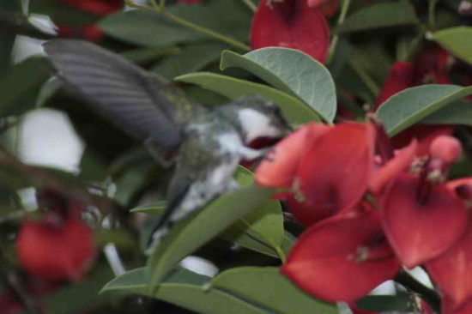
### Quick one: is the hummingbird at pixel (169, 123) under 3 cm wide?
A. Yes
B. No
B.

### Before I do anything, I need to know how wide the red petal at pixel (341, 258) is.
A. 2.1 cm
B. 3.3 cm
B.

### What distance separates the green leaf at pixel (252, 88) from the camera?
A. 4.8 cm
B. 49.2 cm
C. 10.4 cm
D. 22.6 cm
B.

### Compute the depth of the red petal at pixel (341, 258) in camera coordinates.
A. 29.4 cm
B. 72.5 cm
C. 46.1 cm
C.

